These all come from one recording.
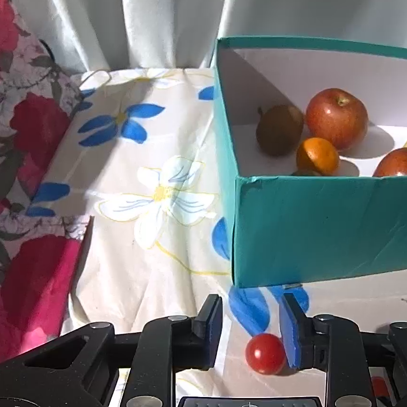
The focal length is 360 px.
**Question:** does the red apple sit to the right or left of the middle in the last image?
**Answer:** right

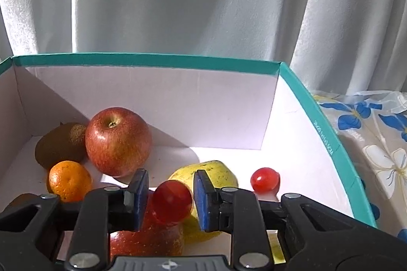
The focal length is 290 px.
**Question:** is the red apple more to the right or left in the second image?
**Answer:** left

